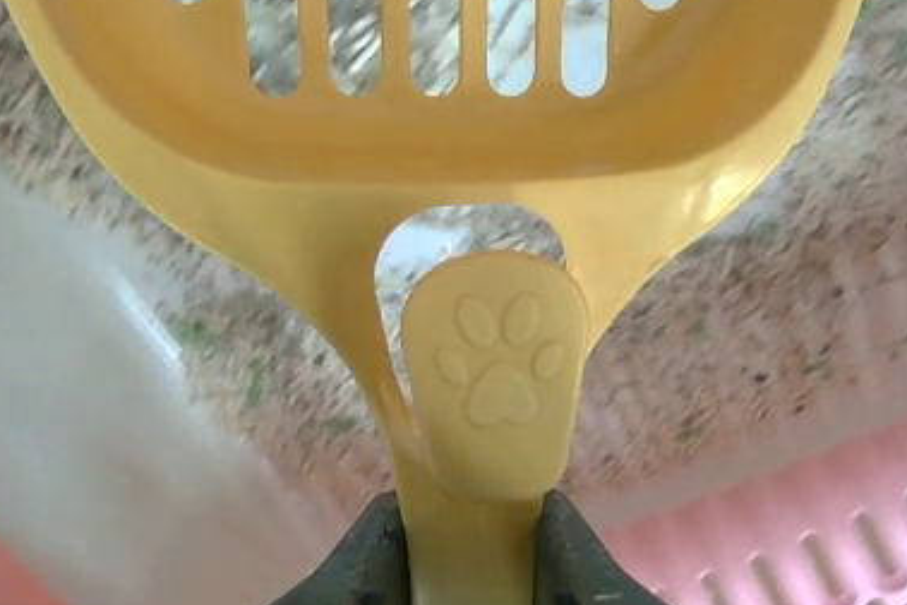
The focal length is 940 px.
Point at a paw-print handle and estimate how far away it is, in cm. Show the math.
Pixel: (495, 325)
Endpoints: (411, 376), (579, 376)
Span in pixels = 579 - 411 = 168 px
Actual span: about 2.0 cm
Distance = focal length * actual span / span in pixels = 940 * 2.0 / 168 = 11.2 cm
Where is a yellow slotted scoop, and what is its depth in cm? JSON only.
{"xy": [291, 183], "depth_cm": 10.4}
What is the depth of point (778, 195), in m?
0.25
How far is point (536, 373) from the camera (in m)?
0.11
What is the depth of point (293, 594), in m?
0.10
